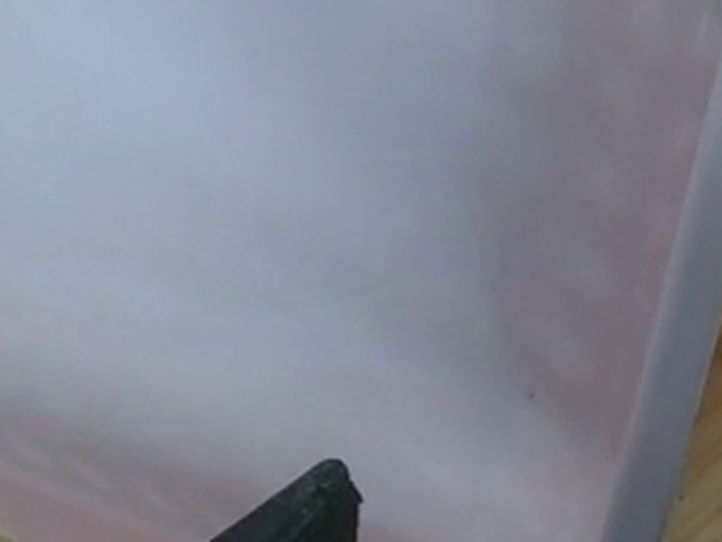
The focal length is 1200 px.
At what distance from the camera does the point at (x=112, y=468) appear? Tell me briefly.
The depth of the point at (x=112, y=468) is 24.9 cm.
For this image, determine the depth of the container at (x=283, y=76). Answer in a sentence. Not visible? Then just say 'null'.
From the look of it, the container at (x=283, y=76) is 21.2 cm from the camera.
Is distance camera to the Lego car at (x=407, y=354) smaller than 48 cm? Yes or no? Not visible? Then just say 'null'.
null
